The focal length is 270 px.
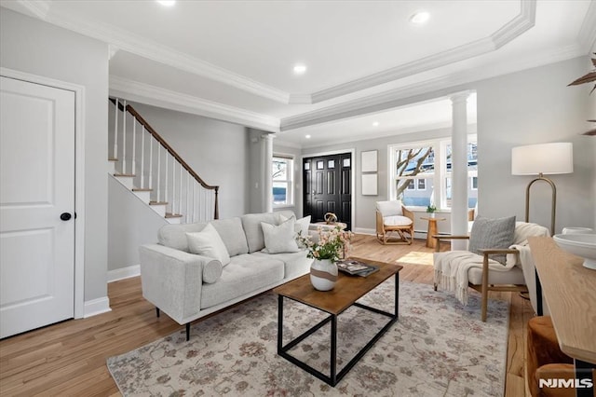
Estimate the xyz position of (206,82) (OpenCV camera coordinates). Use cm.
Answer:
(-120, -151, 354)

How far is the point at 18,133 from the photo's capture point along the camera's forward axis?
84.7 inches

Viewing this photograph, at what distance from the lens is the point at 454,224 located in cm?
347

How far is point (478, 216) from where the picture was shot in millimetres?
2996

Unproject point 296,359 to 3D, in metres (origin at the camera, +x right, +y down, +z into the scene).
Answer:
(-0.01, 1.06, 1.80)

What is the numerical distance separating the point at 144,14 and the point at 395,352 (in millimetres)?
3390

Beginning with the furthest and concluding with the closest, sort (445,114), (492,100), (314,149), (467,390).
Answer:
(314,149) → (445,114) → (492,100) → (467,390)

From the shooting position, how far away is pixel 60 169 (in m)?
2.34

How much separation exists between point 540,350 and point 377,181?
18.9 ft

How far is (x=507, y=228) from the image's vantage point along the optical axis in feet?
8.41

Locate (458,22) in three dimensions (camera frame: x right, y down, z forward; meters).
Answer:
(1.47, -1.61, 2.48)

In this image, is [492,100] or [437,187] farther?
[437,187]

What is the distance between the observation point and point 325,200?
303 inches

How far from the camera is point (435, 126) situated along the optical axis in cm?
571

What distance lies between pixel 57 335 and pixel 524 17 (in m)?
4.70

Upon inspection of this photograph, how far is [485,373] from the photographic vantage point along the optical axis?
166 centimetres

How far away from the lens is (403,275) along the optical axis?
362 centimetres

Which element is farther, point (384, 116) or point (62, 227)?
point (384, 116)

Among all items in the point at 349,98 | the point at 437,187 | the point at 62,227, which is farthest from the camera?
the point at 437,187

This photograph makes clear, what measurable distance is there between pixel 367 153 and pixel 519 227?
14.4 ft

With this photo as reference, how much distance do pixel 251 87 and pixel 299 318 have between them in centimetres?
309

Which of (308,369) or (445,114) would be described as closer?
(308,369)

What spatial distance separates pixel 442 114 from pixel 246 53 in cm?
376
